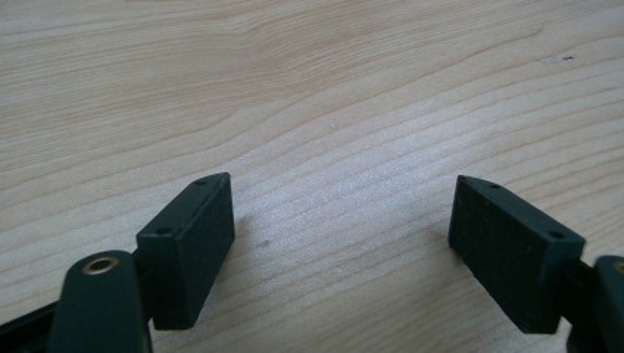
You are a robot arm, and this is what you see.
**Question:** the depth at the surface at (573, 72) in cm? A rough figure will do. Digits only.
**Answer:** 15

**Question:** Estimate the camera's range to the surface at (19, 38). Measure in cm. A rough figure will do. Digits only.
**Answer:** 15

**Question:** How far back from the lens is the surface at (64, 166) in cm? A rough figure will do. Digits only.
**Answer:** 12

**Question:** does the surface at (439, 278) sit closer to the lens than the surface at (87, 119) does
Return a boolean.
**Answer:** True

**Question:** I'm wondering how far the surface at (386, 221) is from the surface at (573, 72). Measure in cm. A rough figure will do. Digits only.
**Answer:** 12

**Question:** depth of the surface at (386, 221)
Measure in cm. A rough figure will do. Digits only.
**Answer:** 11

